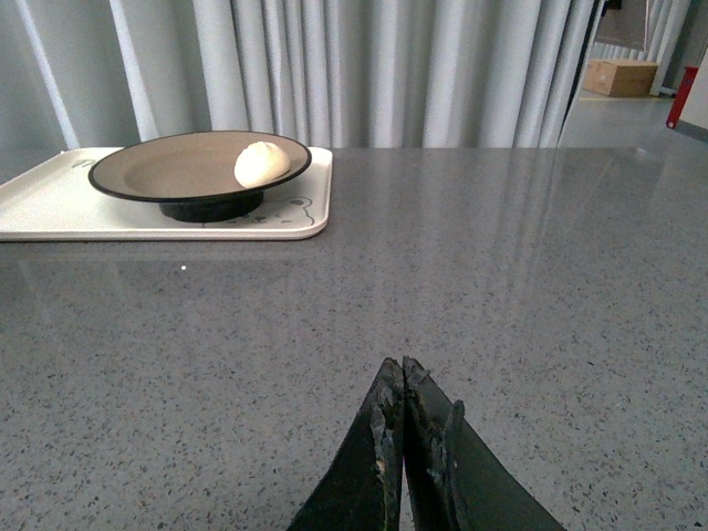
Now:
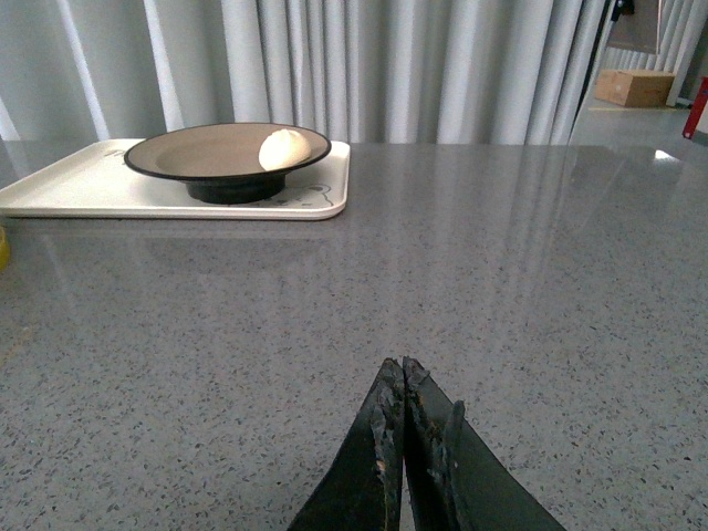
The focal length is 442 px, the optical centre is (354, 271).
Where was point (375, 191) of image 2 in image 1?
[359, 204]
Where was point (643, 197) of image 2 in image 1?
[635, 206]
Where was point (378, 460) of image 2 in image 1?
on the gripper
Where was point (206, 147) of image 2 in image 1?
[180, 158]
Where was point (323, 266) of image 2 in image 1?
[303, 294]
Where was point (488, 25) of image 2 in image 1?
[474, 25]
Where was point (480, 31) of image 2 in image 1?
[466, 31]
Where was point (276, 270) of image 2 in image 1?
[252, 301]
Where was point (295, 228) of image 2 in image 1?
[274, 249]
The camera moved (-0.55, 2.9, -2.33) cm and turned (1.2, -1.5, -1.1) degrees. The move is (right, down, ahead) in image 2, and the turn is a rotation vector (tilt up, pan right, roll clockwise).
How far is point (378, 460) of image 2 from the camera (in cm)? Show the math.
Same point in image 1: it moves with the camera, so can't triangulate
Estimated depth ≈ 6.7 cm
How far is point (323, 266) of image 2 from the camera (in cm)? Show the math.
Same point in image 1: (303, 294)
Lens distortion: small
Corrected for the turn = (303, 294) rotated by (-1.2, 1.5, 1.1) degrees = (314, 302)
Parallax in y = 302 - 266 = 36 px
Pixels from centre = 302 - 271 = 31 px
Depth = (focal length · move down - pixels from centre · move ahead) / parallax = (442 · 2.9 - 31 · (-2.33)) / 36 = (1281.8 - (-72.23)) / 36 = 1354.03 / 36 = 37.6 cm
